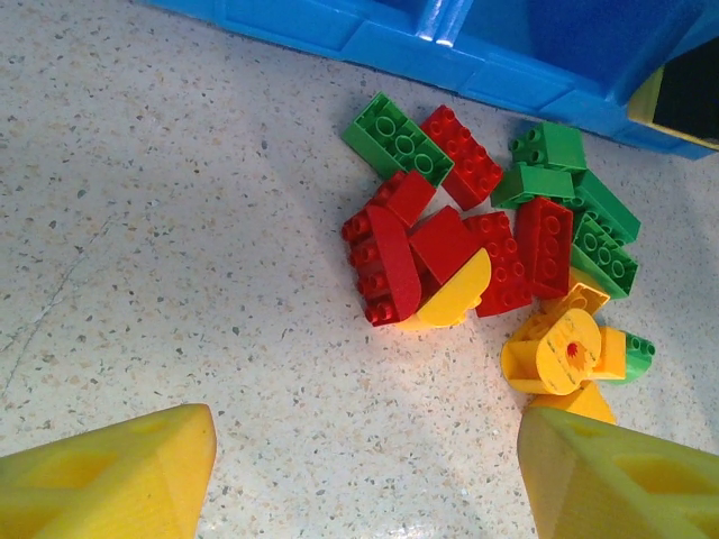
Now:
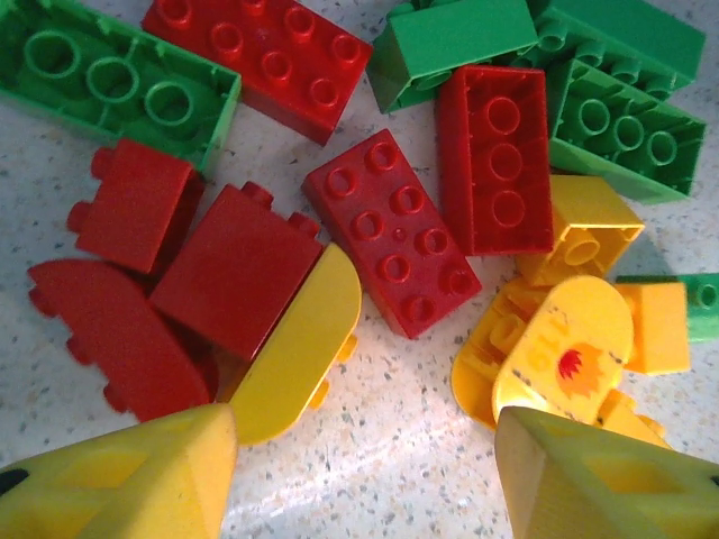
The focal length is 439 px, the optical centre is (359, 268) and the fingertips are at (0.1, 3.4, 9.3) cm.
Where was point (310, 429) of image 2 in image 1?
[429, 353]
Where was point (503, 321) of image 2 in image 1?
[536, 327]
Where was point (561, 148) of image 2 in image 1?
[575, 250]
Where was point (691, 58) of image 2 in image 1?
[635, 231]
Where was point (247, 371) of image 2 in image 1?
[439, 289]
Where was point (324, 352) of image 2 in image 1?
[473, 293]
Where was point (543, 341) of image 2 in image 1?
[561, 333]
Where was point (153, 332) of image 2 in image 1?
[408, 255]
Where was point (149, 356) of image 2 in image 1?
[406, 265]
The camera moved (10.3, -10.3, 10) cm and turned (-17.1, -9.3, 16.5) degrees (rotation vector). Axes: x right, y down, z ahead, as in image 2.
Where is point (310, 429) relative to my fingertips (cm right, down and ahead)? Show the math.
In image 1: (429, 353)
Lens distortion: small
With the camera's turn undone = (429, 353) rotated by (17.1, 9.3, -16.5) degrees = (507, 188)
Parallax in y = 188 - 429 = -241 px
Pixels from centre = 188 - 268 = -80 px
Depth = (focal length * move down - pixels from centre * move ahead) / parallax = (439 * (-10.3) - (-80) * 10) / (-241) = (-4521.7 - (-800)) / (-241) = -3721.7 / (-241) = 15.4 cm
Right of the camera = (x - centre x) * depth / focal length = (310 - 359) * 15.4 / 439 = -1.7 cm
Down from the camera = (y - centre y) * depth / focal length = (429 - 268) * 15.4 / 439 = 5.6 cm
From the fingertips = (right, down, depth) - fingertips = (-1.7, 5.6, 15.4) - (0.1, 3.4, 9.3) = (-1.8, 2.2, 6.1) cm
If I closed now, would that point be between the fingertips? no
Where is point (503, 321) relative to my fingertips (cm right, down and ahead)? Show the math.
In image 1: (536, 327)
Lens distortion: small
With the camera's turn undone = (536, 327) rotated by (17.1, 9.3, -16.5) degrees = (621, 126)
Parallax in y = 126 - 321 = -195 px
Pixels from centre = 126 - 268 = -142 px
Depth = (focal length * move down - pixels from centre * move ahead) / parallax = (439 * (-10.3) - (-142) * 10) / (-195) = (-4521.7 - (-1420)) / (-195) = -3101.7 / (-195) = 15.9 cm
Right of the camera = (x - centre x) * depth / focal length = (503 - 359) * 15.9 / 439 = 5.2 cm
Down from the camera = (y - centre y) * depth / focal length = (321 - 268) * 15.9 / 439 = 1.9 cm
From the fingertips = (right, down, depth) - fingertips = (5.2, 1.9, 15.9) - (0.1, 3.4, 9.3) = (5.1, -1.5, 6.6) cm
If I closed now, would that point be between the fingertips? no
